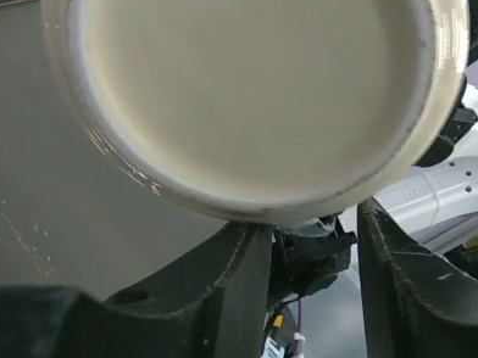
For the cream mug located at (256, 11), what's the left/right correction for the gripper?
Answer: Approximately 0.4 inches left.
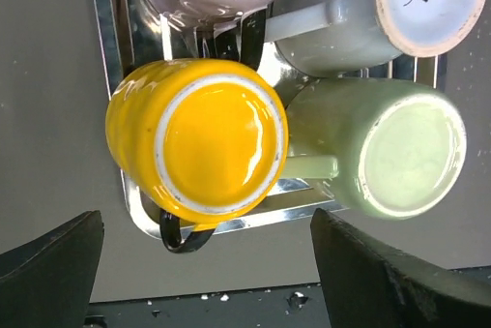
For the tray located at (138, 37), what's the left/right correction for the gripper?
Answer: Approximately 1.8 inches left.
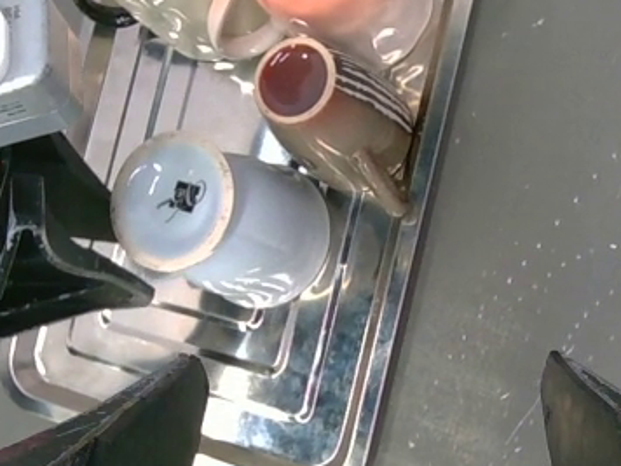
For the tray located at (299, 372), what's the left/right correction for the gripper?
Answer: Approximately 1.9 inches left.
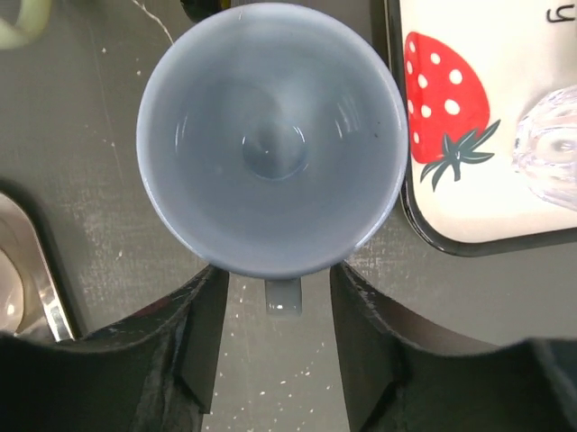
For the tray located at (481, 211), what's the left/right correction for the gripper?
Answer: Approximately 4.8 inches right.
